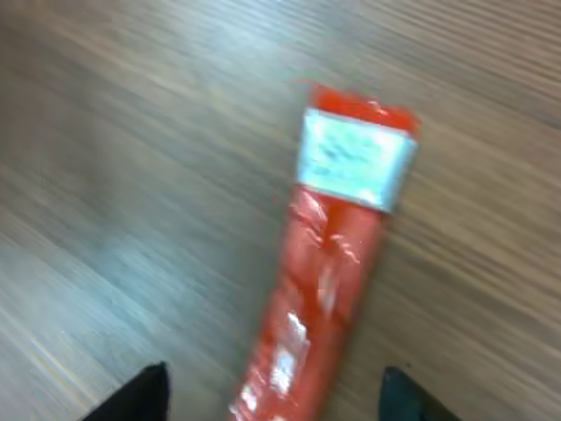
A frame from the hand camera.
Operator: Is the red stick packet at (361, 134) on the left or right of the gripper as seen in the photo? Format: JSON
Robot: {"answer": "right"}
